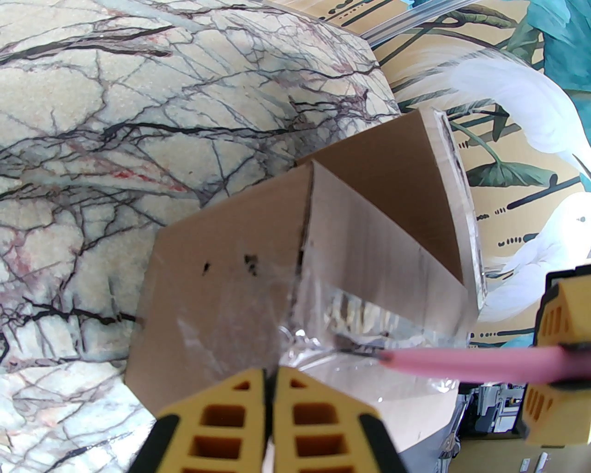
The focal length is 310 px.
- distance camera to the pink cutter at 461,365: 70 mm
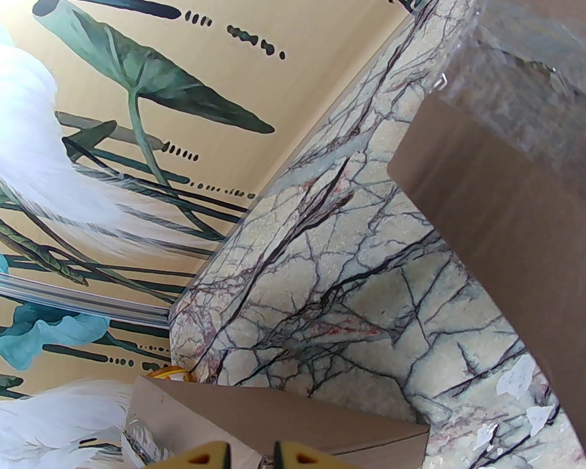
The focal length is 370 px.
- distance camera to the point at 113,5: 304 mm
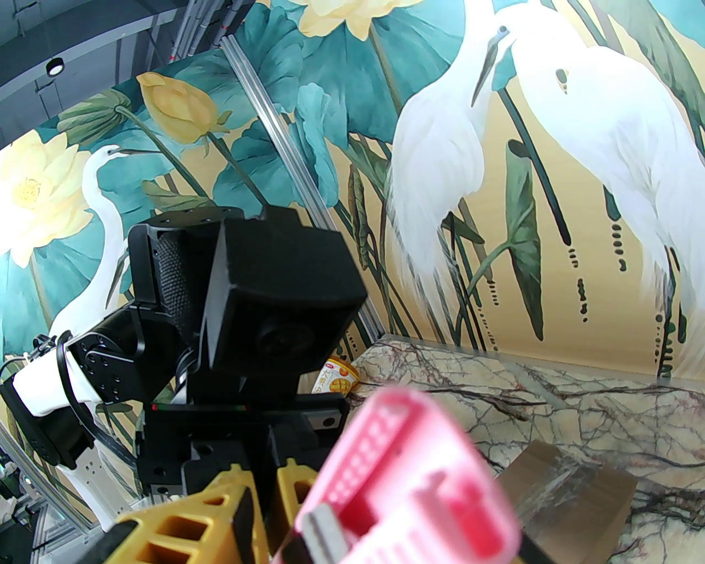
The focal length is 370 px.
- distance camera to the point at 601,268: 417 mm
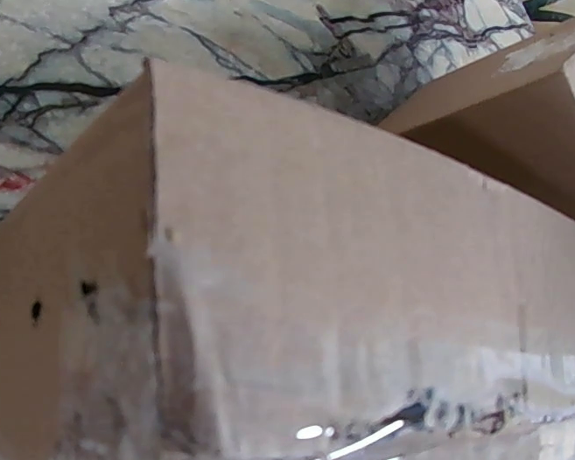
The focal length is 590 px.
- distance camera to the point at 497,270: 144 mm
